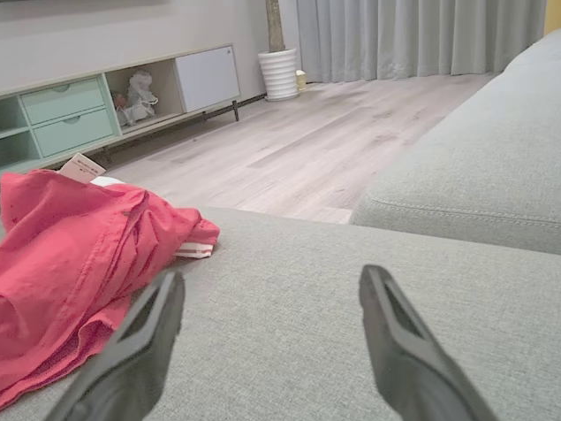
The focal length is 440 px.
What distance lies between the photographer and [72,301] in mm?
311

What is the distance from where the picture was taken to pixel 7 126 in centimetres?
200.9

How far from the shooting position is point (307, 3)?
13.300ft

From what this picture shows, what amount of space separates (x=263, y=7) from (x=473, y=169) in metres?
3.525

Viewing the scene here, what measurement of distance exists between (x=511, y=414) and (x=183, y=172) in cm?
201.5

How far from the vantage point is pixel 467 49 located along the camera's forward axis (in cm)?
343.2

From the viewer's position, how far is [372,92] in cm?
333.3

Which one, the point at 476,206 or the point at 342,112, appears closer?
the point at 476,206

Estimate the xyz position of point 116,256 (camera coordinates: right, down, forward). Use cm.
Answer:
(-13.0, 3.6, 33.7)

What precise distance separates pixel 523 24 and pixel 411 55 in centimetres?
81.8

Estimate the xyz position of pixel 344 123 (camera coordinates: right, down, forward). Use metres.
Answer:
(0.365, -0.497, 2.576)

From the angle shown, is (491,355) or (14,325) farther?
(14,325)

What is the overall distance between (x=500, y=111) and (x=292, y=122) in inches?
80.13

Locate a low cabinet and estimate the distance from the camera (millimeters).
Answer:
(52, 123), 2054 millimeters

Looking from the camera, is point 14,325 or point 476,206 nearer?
point 14,325

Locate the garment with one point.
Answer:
(52, 291)

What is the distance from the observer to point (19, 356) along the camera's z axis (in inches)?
11.56

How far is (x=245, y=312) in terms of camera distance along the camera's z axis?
324mm

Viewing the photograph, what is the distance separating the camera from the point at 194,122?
3301 mm
